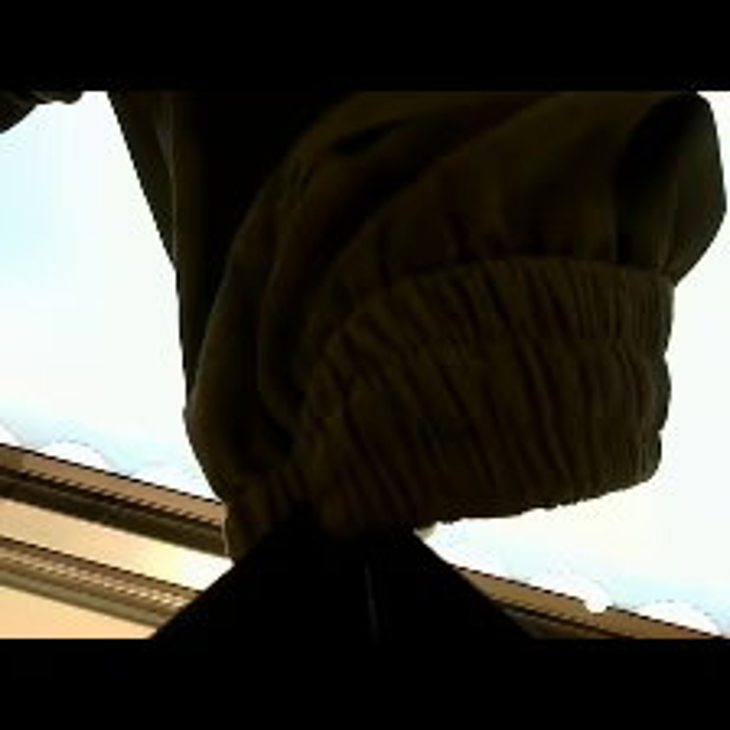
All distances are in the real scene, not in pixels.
**How far is it from pixel (37, 288) over to pixel (689, 461)? Roughly is fine. Tell me briefly.**
Estimated: 0.43 m.

**What distance separates pixel (37, 288) from the camera? Roughly is fine. Tell me briefly.**
Close to 0.49 m.

**Given 0.3 m, is pixel (73, 249) nearer the camera than that?**
no

**Can you tell if pixel (702, 422) is closer to the camera than pixel (581, 584)?**
yes

**Report the depth value at pixel (167, 477). Roughly is fine. Tell me briefly.**
The camera is 0.53 m from pixel (167, 477).

**How far is pixel (73, 249) to pixel (167, 477)? Roughly is fine. Tell me briefly.**
~0.17 m

